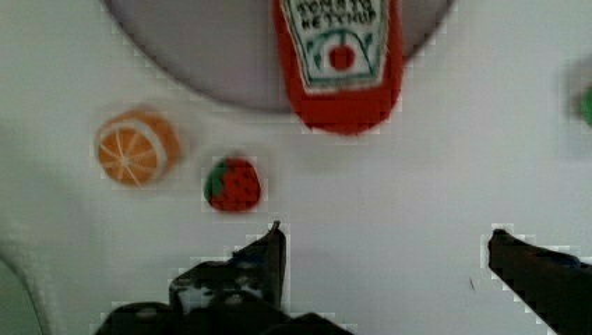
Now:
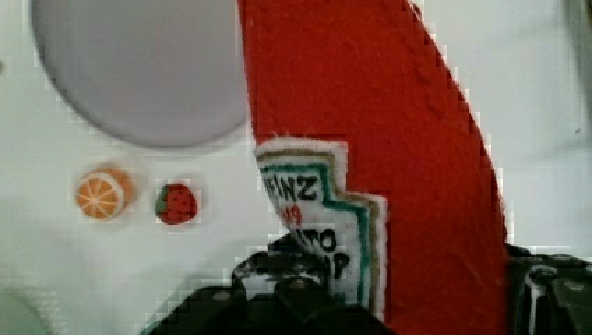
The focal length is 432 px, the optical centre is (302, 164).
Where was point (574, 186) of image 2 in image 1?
hidden
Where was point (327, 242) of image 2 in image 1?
moved
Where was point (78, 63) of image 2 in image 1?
out of view
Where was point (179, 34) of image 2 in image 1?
out of view
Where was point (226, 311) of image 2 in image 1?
on the gripper
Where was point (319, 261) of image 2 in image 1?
on the gripper
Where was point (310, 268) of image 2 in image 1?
on the gripper
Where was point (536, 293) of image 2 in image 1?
on the gripper
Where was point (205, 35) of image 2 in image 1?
out of view
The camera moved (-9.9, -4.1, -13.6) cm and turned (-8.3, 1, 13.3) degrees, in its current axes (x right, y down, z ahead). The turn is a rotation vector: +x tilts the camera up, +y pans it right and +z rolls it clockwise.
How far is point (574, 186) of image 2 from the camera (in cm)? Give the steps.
Same point in image 1: hidden, so can't triangulate
Depth by eye ≈ 43.9 cm
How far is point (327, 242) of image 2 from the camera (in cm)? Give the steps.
Same point in image 1: it moved, so can't triangulate
Depth by eye ≈ 12.8 cm
